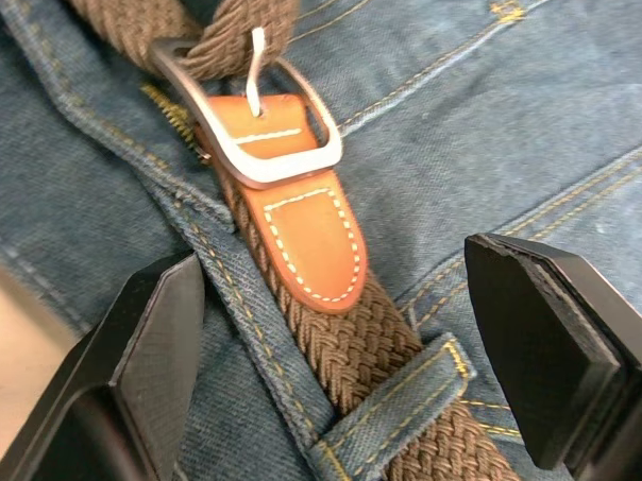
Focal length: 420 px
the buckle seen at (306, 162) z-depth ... 10.5 cm
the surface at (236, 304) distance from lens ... 9.6 cm
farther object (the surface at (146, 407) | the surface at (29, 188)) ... the surface at (29, 188)
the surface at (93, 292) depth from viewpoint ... 9.4 cm
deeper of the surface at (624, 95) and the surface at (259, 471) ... the surface at (624, 95)
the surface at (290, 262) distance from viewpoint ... 9.9 cm
